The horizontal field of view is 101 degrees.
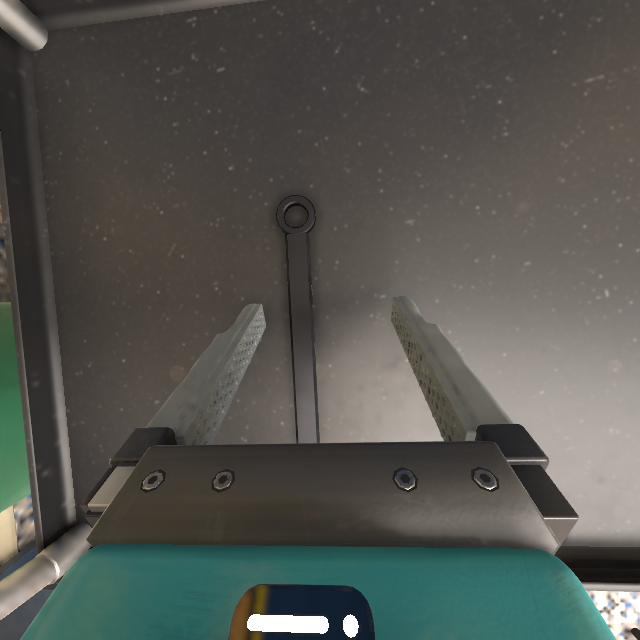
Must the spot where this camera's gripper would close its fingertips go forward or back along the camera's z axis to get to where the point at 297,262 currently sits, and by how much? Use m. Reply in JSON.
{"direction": "forward", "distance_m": 0.029}

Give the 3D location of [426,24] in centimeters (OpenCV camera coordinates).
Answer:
(7.7, -21.3, 18.9)

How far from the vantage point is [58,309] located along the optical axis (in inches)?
8.69

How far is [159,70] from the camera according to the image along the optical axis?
0.671ft

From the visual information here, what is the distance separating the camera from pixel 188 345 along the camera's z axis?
0.214 metres

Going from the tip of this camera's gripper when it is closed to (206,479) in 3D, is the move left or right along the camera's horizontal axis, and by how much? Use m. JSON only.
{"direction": "left", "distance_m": 0.028}

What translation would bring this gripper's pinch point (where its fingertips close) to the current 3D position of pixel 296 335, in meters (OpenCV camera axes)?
(-0.022, 0.017, 0.031)

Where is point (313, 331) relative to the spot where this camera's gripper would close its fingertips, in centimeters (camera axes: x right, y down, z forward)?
(-0.9, 1.4, 3.2)

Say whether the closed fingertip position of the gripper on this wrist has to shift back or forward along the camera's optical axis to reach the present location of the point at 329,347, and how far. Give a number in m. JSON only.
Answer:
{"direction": "forward", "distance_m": 0.038}

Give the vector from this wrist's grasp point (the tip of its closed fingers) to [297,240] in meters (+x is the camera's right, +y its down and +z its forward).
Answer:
(-0.021, -0.054, 0.028)

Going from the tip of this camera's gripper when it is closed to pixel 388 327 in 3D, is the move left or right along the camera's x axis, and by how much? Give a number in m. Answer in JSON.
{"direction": "right", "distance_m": 0.048}

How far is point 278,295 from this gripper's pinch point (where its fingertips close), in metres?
0.055

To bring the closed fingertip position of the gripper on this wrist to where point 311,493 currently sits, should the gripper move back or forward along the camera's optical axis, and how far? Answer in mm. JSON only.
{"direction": "back", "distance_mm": 117}

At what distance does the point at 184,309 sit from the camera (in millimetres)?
213

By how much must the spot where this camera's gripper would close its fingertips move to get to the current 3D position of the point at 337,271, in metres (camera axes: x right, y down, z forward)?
(0.009, -0.032, 0.035)

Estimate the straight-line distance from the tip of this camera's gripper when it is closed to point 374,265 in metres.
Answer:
0.061

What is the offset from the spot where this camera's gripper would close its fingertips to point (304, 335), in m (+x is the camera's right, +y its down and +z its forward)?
(-0.016, 0.017, 0.031)

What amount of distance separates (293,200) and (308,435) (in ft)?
0.584
